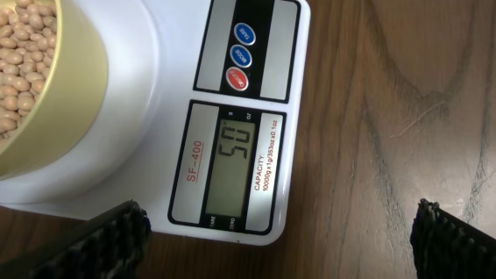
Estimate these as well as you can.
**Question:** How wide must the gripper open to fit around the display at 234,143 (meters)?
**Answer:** 0.020m

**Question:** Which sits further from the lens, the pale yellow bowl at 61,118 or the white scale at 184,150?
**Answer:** The white scale

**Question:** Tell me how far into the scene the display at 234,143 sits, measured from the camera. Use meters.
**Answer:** 0.160m

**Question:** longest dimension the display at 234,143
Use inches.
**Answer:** 2.0in

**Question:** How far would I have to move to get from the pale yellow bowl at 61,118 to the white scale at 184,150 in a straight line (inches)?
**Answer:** 2.3in

